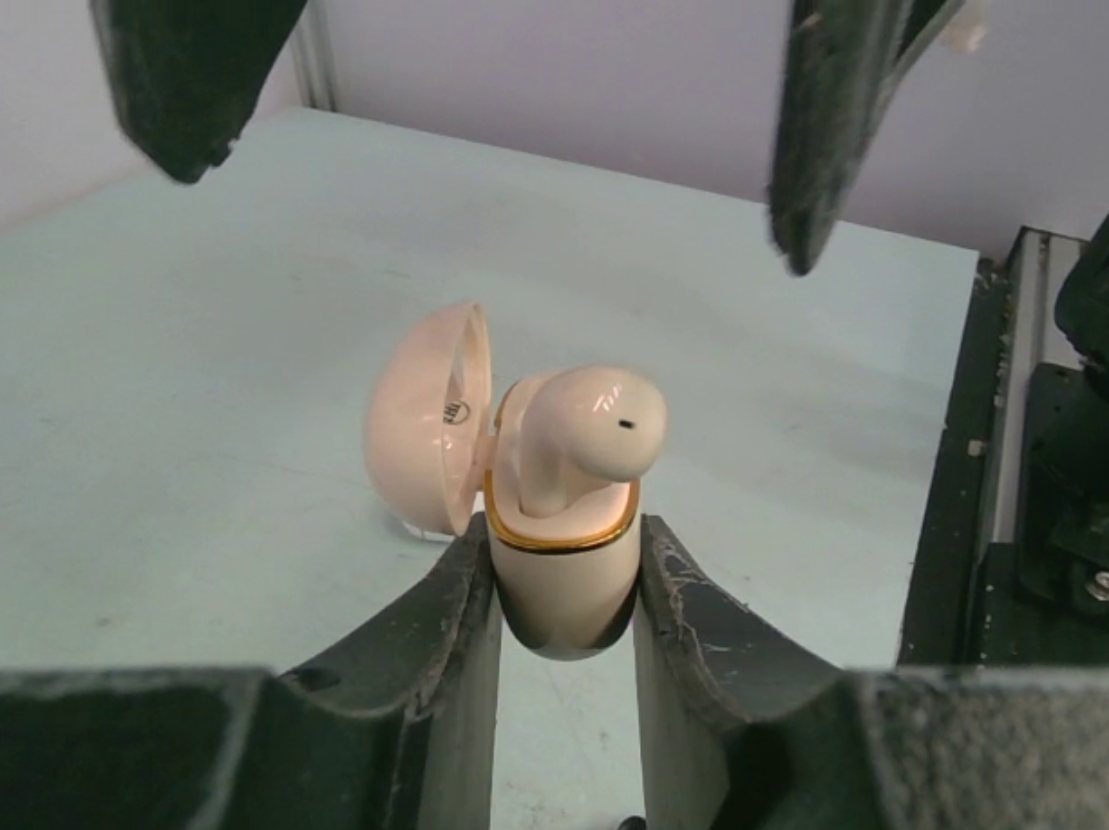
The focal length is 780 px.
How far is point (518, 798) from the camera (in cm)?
29.0
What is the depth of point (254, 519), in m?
0.390
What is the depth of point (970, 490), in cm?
42.7
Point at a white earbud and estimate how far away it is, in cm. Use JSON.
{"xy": [596, 416], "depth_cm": 9.4}
